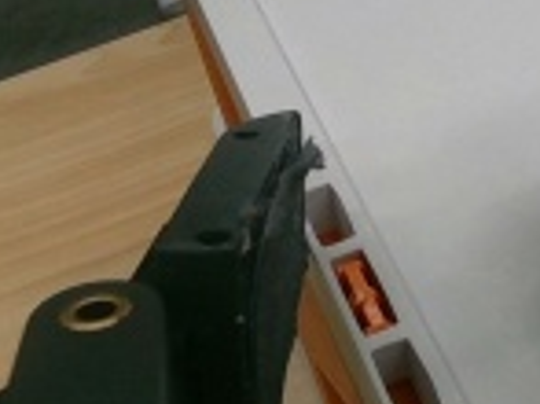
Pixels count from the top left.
1. how far the point at 479,163 from the point at 387,244
(Unit: inches)
1.2 inches.
2. Looking at this photo, what's the depth of the point at 314,93, in inches?
6.6 inches.
3. Tell which is farther away: the point at 438,78 or the point at 387,244.
The point at 438,78.
